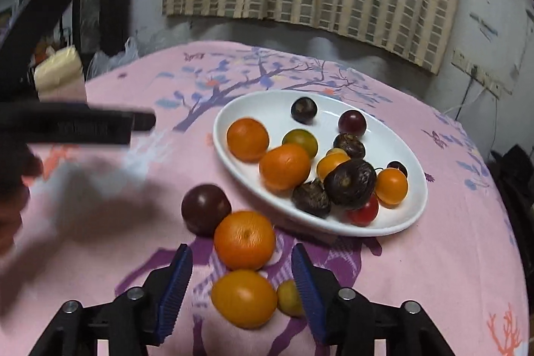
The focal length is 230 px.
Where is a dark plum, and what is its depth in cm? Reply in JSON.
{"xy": [205, 211], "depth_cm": 16.7}
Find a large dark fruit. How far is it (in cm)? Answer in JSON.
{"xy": [350, 182], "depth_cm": 16.9}
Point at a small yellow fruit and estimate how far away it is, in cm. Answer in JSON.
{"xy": [289, 298], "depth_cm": 13.2}
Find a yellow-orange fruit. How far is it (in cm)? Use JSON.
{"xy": [244, 298], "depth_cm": 12.2}
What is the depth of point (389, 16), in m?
0.61
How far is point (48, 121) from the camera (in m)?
0.08
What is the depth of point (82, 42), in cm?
117.7
